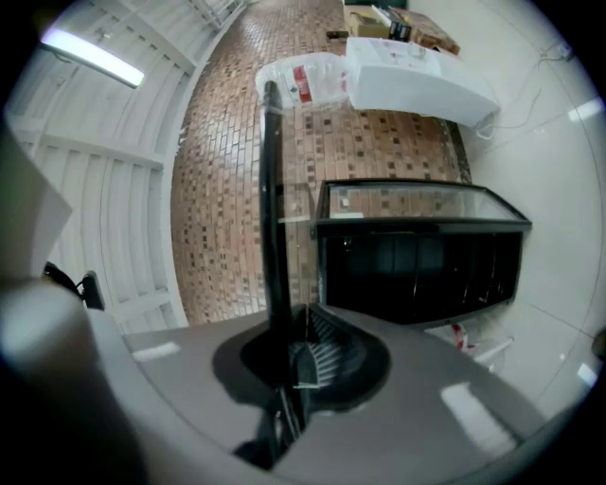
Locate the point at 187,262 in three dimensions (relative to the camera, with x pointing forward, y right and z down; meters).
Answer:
(0.995, -0.980, 0.206)

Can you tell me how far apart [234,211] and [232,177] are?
0.781 feet

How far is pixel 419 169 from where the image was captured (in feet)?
2.10

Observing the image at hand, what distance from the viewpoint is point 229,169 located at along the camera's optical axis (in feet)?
2.83

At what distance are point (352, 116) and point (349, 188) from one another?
21.19 inches

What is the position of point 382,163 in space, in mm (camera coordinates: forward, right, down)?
(682, 433, -418)

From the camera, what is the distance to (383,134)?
66.4cm

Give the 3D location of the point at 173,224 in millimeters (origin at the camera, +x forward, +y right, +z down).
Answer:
(1012, -1172, -121)

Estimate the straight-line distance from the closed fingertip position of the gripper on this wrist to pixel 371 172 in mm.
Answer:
813

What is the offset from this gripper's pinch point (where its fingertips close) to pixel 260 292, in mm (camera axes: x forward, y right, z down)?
(765, -276, 297)

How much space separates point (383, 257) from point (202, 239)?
120.3 cm

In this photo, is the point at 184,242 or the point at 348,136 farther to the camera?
the point at 184,242

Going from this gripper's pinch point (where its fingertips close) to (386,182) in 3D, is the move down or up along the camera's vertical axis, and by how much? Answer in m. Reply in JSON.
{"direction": "up", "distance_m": 0.304}

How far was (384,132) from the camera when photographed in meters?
0.66

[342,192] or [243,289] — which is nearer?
[342,192]

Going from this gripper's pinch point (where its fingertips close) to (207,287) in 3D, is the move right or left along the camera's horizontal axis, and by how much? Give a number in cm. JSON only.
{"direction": "left", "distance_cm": 75.3}

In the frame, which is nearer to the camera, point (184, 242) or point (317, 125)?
point (317, 125)

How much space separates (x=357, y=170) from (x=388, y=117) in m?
0.44

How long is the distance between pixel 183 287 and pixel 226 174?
1072 millimetres

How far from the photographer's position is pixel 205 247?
3.084 ft

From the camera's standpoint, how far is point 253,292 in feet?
2.90

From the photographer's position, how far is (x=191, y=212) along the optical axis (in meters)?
0.95

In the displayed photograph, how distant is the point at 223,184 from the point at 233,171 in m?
0.11

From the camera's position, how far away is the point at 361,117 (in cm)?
67.8

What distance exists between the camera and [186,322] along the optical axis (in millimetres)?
1072
